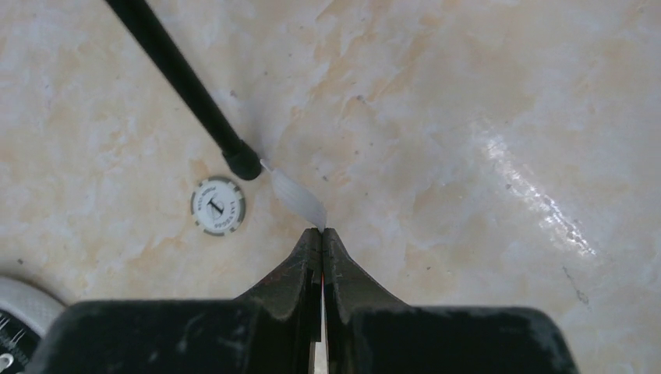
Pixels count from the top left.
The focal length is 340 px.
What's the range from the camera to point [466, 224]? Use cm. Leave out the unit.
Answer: 19.2
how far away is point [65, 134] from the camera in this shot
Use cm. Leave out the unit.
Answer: 25.4
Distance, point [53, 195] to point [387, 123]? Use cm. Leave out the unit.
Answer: 26.1
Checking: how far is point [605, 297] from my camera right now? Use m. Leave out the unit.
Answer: 0.177
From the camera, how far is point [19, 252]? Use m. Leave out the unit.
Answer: 0.270
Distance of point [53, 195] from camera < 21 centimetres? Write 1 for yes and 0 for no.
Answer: 0
